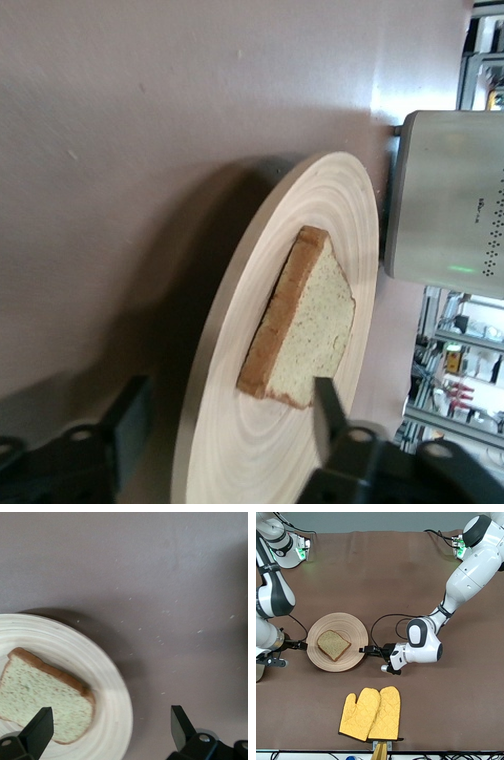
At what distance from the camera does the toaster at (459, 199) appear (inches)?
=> 20.4 in.
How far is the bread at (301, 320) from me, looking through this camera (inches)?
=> 9.8 in.
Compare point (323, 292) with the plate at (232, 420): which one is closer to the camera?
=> The plate at (232, 420).
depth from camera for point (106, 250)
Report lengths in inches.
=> 6.3 in.
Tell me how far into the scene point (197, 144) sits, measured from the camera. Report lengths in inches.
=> 7.8 in.
